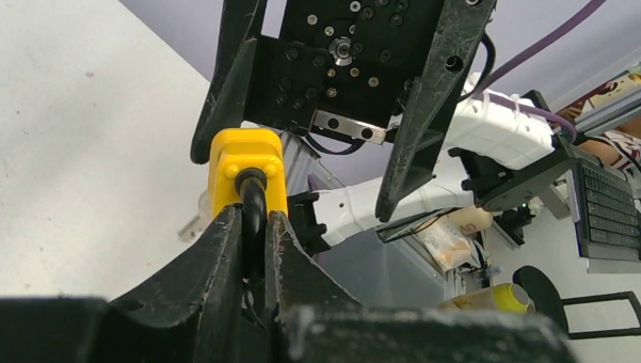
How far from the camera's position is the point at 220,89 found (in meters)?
0.203

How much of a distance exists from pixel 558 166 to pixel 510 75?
1.225 ft

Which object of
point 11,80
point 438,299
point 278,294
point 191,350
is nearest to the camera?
point 191,350

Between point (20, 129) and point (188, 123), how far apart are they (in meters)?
0.262

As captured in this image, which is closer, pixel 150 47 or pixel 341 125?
pixel 341 125

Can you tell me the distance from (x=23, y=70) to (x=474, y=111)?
551mm

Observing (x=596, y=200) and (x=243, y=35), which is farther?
(x=596, y=200)

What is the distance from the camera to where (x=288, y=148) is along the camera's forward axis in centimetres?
90.2

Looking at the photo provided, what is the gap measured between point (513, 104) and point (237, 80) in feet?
1.136

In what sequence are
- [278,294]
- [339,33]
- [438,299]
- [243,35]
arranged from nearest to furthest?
1. [278,294]
2. [243,35]
3. [339,33]
4. [438,299]

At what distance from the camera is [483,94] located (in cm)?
44.5

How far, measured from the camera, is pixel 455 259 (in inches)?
43.15

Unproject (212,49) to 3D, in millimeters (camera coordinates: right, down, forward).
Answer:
(-202, -246, 839)

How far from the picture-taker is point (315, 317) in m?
0.034

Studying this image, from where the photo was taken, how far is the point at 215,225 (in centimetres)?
12.2

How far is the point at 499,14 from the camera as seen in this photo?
0.748 meters

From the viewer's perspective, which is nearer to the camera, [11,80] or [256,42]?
[256,42]

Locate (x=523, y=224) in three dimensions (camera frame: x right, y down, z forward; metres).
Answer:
(0.638, 0.135, 1.543)

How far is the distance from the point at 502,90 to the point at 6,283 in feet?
2.669

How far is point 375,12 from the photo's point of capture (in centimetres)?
23.5

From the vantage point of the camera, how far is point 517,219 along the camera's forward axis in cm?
154.1

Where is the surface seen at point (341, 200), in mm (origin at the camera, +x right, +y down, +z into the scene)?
(26, 24, 609)

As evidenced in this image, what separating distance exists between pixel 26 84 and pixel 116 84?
133 millimetres
